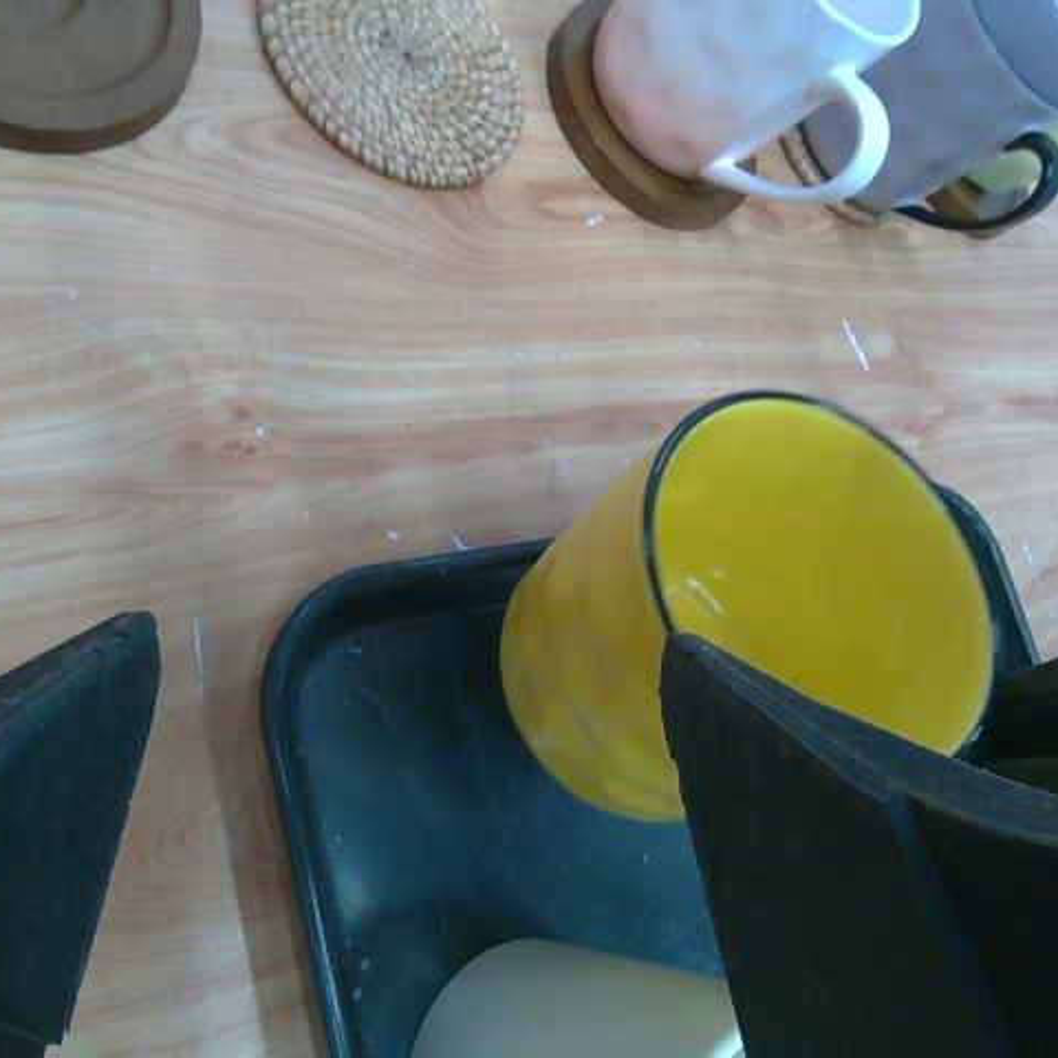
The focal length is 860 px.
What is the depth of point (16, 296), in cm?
23.2
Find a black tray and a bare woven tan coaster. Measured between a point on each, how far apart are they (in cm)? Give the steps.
Black tray: at (333, 860), depth: about 23.1 cm
Bare woven tan coaster: at (393, 82), depth: about 30.7 cm
Gap in the image plane: about 25.1 cm
Depth gap = 30.7 - 23.1 = 7.6 cm
Straight-line distance = sqrt(gap in the image plane^2 + depth gap^2) = sqrt(25.1^2 + 7.6^2) = 26.2 cm
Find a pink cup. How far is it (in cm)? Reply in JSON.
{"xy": [706, 78], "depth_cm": 31.2}
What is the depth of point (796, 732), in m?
0.10
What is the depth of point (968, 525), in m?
0.38
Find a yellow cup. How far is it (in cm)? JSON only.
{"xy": [750, 596], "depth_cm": 23.0}
